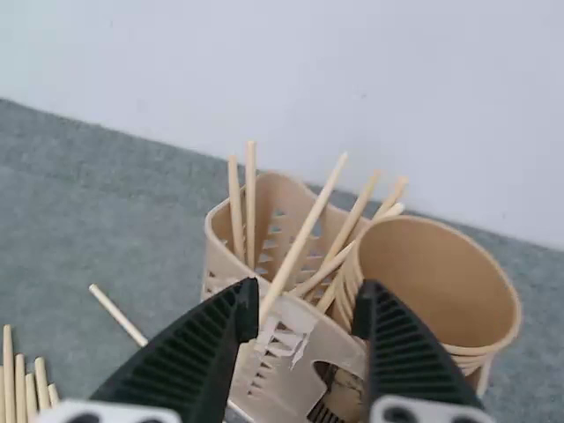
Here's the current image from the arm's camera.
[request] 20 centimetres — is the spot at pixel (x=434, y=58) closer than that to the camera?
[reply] nope
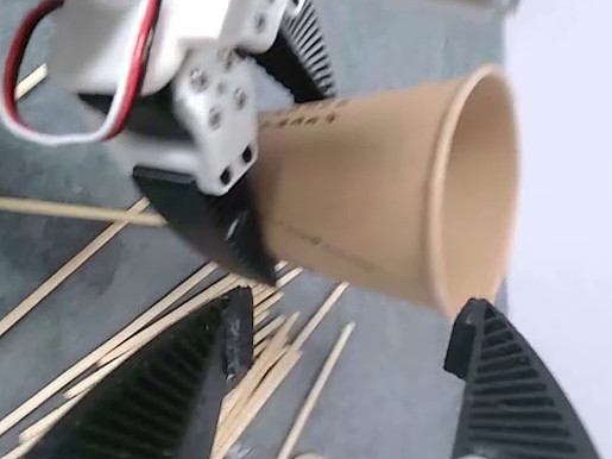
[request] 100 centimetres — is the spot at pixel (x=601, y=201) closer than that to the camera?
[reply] yep
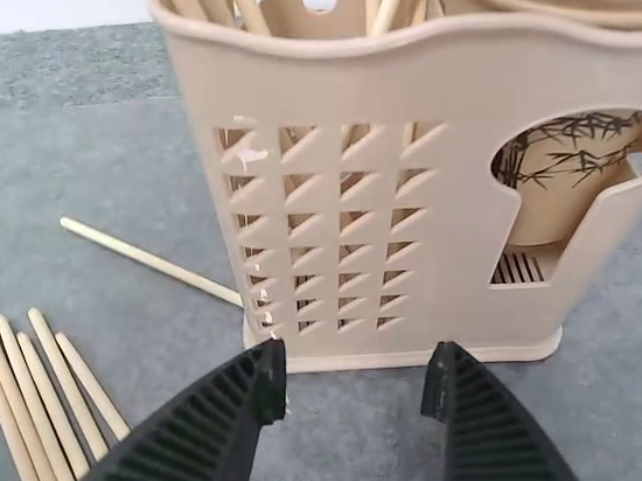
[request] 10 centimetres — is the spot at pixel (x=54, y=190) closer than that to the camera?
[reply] nope
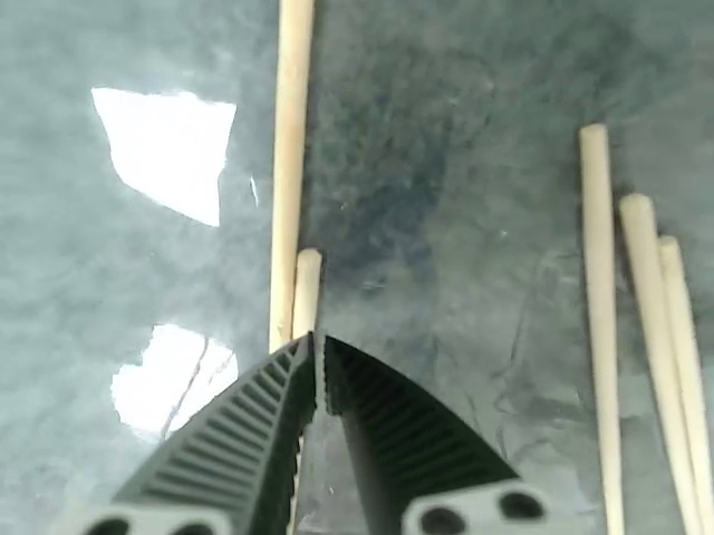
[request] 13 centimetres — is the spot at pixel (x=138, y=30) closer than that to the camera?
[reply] yep
